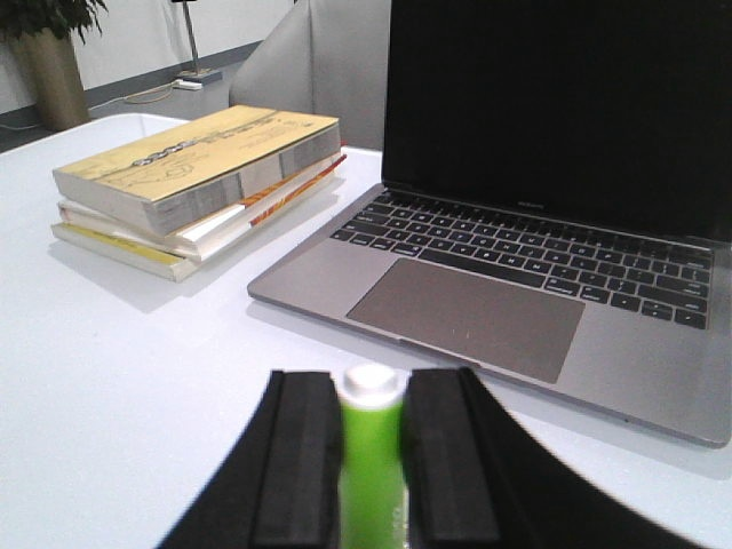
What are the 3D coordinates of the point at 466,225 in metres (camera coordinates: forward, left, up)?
(0.472, -0.087, 0.030)

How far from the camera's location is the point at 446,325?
1.181 ft

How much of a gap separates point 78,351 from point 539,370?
11.43 inches

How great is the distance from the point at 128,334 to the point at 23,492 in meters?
0.12

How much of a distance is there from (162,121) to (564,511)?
2.640 feet

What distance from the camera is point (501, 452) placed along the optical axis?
84 mm

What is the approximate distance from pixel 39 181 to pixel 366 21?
0.54 meters

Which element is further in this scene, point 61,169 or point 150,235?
point 61,169

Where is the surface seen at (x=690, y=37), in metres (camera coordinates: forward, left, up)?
(0.394, -0.227, 0.156)

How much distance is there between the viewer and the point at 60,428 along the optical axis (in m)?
0.32

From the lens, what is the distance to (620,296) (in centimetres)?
37.9

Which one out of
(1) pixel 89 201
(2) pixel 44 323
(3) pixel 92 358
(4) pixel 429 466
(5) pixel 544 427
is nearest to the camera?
(4) pixel 429 466

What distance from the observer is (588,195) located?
1.519 ft

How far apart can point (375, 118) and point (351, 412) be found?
87.0 centimetres

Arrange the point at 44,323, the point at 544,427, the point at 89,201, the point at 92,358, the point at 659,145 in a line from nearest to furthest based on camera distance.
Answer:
the point at 544,427 < the point at 92,358 < the point at 44,323 < the point at 659,145 < the point at 89,201

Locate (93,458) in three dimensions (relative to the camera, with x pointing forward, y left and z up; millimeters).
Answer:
(296, 140, -102)

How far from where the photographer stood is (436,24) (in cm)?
47.7

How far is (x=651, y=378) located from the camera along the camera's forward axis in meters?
0.32

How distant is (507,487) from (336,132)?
0.49 metres

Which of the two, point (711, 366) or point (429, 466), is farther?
point (711, 366)

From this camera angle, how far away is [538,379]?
31.8cm

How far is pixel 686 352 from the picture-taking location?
1.085 ft

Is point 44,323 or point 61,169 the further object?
point 61,169
